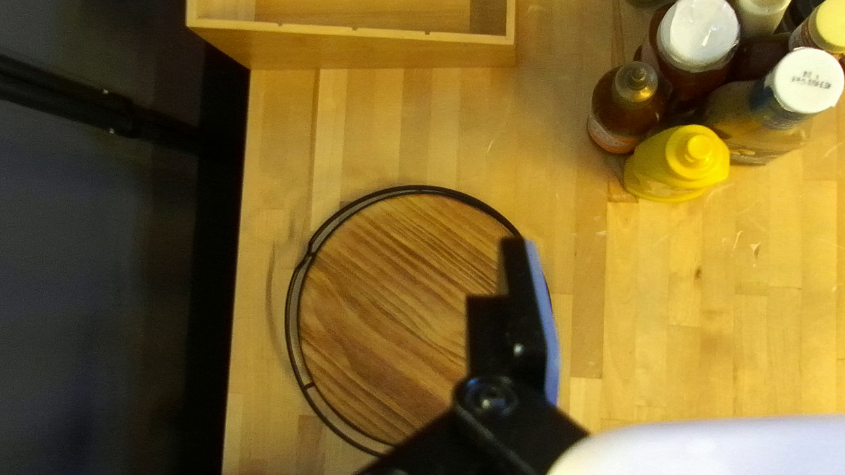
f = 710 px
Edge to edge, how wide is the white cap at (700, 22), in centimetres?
5.3 cm
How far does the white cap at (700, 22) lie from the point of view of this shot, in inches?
20.1 in
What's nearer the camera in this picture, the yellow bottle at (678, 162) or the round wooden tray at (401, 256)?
the yellow bottle
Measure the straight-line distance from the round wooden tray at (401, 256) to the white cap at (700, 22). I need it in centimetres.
31.8 cm
